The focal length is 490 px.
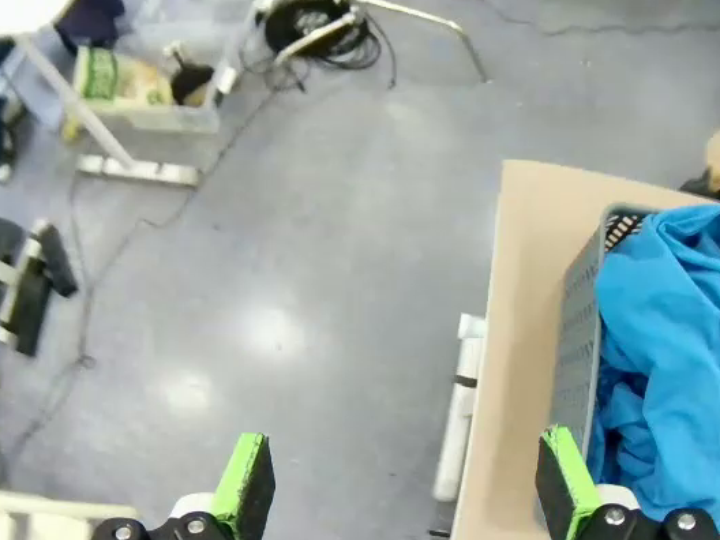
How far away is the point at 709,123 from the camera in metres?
1.498

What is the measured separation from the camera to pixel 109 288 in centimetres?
147.3

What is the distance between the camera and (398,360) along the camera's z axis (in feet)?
4.374

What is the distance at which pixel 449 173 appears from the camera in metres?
1.488

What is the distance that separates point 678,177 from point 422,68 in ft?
3.192

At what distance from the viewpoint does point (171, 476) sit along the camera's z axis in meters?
1.282

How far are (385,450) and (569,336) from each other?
3.085 feet

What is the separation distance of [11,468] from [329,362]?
3.969 ft

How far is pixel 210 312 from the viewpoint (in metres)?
1.416

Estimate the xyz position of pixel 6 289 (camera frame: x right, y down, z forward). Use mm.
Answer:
(-1308, 62, 1500)

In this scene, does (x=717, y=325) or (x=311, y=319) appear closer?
(x=717, y=325)

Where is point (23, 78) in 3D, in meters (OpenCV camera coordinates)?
(-1.633, -0.929, 1.876)

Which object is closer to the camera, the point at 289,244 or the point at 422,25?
the point at 289,244

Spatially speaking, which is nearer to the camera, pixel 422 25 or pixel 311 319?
pixel 311 319

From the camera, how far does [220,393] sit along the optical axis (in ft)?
4.411

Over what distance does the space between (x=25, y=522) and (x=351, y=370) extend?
1310 mm

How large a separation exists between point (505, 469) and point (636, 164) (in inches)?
55.25

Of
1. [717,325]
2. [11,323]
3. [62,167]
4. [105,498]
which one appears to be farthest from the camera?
[62,167]

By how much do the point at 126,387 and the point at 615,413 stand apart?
4.568 ft

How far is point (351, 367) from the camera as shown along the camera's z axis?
1.338 metres

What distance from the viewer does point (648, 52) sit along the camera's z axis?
5.277 ft

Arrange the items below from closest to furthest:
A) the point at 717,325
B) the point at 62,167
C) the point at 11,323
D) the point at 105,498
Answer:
1. the point at 717,325
2. the point at 105,498
3. the point at 11,323
4. the point at 62,167

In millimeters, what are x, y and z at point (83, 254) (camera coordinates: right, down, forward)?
(-949, -59, 1523)
